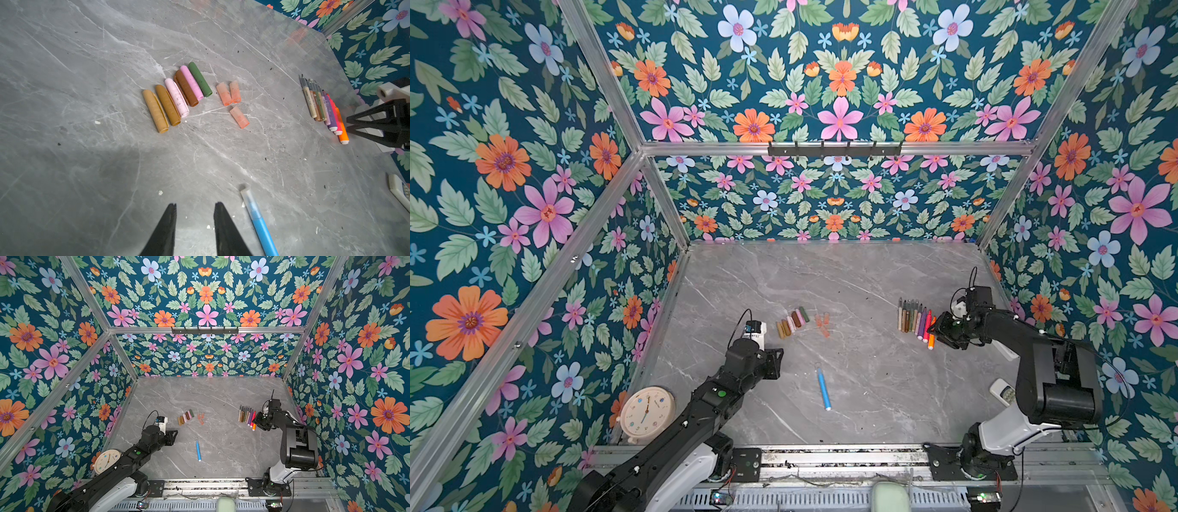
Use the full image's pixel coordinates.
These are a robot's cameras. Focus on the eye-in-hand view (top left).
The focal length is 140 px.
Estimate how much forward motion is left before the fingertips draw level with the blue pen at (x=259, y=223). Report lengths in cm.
5.4 cm
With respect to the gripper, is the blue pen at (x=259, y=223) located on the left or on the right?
right
